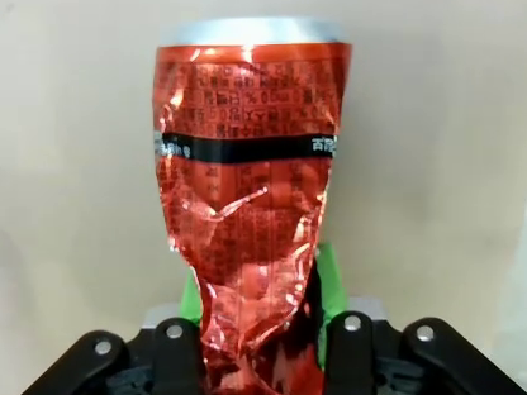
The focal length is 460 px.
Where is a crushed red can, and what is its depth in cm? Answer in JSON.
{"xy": [247, 89], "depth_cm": 9.6}
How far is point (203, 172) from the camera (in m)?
0.101
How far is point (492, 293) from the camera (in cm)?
17.0
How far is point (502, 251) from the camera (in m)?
0.166
